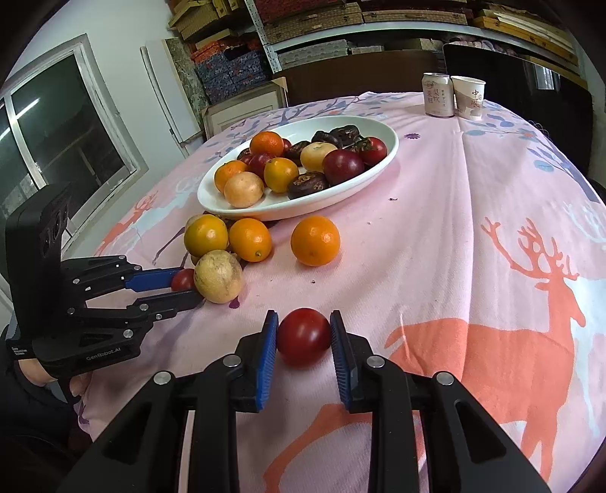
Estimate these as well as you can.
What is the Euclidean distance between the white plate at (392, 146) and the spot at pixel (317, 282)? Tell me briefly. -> Looks like 16.4 centimeters.
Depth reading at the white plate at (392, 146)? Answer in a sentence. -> I'd estimate 21.2 centimeters.
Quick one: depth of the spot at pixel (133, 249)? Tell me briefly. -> 29.3 centimeters.
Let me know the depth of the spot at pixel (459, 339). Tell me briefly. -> Roughly 10.4 centimeters.
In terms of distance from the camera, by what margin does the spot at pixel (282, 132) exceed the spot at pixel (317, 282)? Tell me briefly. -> Estimated 18.7 centimeters.
